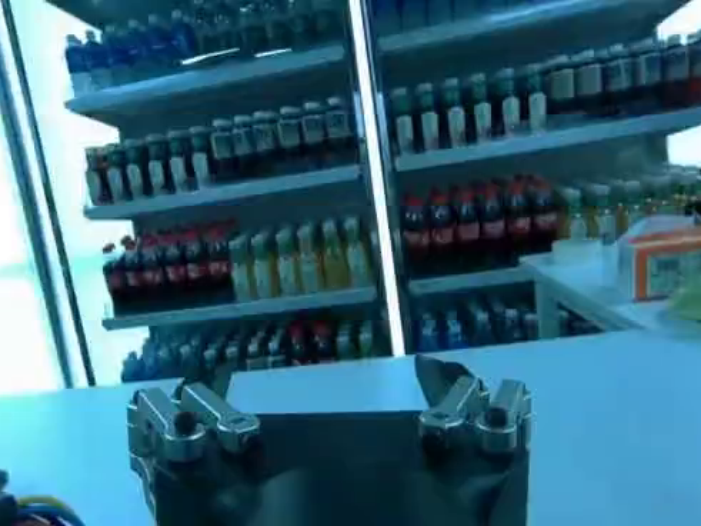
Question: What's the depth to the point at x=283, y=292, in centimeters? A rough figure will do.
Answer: I'd estimate 144 centimeters.

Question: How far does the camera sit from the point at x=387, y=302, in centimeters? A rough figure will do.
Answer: Roughly 129 centimeters from the viewpoint.

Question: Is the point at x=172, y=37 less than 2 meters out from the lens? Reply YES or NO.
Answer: YES

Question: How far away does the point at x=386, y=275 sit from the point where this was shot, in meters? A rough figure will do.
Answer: That's 1.28 meters.

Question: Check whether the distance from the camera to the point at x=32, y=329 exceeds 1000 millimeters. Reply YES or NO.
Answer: YES

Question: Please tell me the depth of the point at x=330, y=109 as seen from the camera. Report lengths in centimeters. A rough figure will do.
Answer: That's 142 centimeters.

